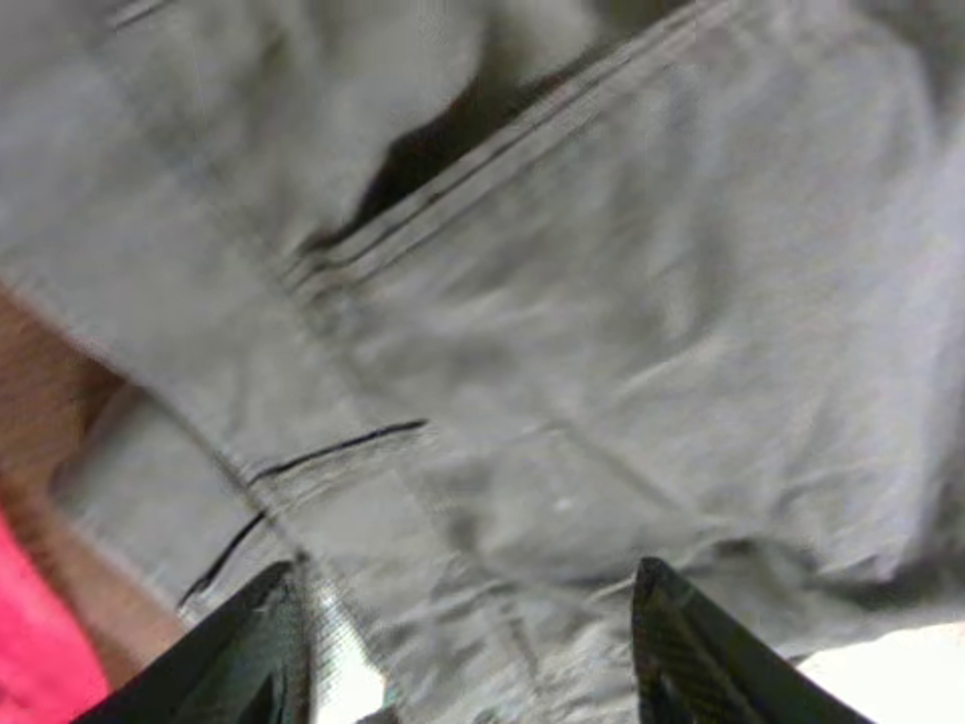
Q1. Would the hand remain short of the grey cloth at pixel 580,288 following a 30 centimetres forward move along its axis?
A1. No.

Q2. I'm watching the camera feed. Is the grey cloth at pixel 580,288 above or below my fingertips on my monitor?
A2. Above.

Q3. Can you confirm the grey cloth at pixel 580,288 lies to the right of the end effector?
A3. Yes.

